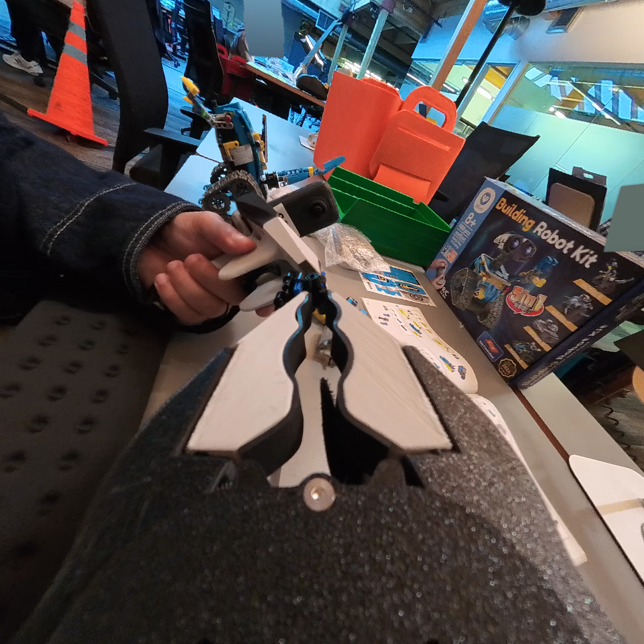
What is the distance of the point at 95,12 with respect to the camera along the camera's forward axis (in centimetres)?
73.5

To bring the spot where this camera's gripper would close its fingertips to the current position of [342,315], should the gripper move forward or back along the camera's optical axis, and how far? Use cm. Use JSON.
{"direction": "back", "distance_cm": 4.0}

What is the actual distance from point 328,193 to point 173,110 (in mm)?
3924

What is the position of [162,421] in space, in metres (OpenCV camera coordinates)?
(-0.041, 0.026, 0.070)

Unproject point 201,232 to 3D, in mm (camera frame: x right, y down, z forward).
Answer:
(-96, -71, 213)

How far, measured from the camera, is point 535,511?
0.052 meters

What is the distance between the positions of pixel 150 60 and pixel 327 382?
141.6 cm

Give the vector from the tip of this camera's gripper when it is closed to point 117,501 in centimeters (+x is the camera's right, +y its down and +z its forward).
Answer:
(-4.0, 5.1, -9.8)

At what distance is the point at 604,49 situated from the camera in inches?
128.55

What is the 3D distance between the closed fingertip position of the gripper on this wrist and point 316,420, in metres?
0.157

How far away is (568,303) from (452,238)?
268 mm

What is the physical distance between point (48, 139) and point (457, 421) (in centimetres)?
271.2

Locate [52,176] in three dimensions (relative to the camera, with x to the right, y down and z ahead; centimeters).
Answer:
(-22.4, -12.1, 22.5)

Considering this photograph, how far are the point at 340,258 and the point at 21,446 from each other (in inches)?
16.72

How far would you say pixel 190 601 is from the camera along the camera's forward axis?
0.040m

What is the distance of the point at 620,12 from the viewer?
3.173 metres

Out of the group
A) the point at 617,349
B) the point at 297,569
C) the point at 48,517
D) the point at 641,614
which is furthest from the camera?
the point at 617,349

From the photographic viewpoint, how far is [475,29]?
186.58 inches

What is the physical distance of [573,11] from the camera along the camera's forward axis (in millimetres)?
3590

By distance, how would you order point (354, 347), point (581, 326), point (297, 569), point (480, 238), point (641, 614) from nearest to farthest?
1. point (297, 569)
2. point (354, 347)
3. point (641, 614)
4. point (581, 326)
5. point (480, 238)

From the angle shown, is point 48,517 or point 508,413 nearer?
point 48,517

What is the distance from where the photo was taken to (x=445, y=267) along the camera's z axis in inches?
23.42

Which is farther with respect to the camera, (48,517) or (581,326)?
(581,326)

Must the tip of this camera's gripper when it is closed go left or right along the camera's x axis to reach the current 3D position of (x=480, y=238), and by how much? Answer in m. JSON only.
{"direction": "right", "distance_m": 0.302}

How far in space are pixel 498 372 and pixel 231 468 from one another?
51.3cm

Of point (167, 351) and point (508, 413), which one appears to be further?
point (508, 413)

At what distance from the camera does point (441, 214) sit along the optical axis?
1.153 metres
